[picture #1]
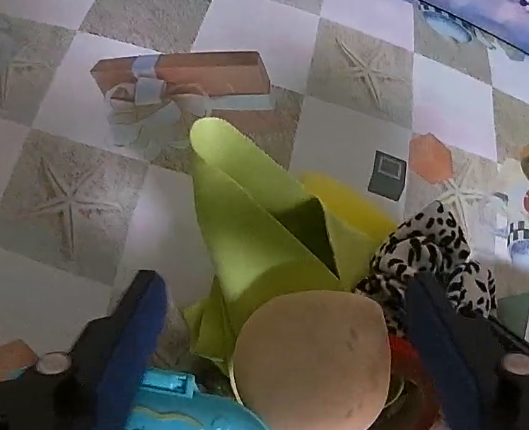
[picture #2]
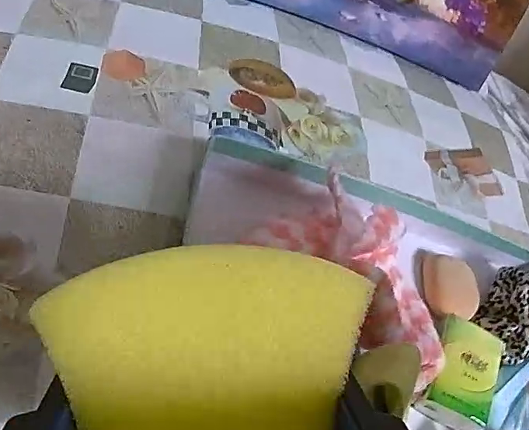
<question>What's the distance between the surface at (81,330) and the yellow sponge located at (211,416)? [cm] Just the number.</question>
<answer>3.2</answer>
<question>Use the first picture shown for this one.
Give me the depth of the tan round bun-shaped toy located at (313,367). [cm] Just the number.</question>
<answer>11.6</answer>
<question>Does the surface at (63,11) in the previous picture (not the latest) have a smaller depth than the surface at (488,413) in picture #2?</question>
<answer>Yep.</answer>
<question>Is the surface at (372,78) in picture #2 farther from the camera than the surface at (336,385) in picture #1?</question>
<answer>Yep.</answer>
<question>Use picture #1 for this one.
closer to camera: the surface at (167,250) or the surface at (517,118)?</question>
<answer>surface at (167,250)</answer>
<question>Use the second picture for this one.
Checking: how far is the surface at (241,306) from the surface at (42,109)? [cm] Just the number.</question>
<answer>22.7</answer>
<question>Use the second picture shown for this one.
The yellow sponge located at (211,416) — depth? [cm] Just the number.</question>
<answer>9.2</answer>
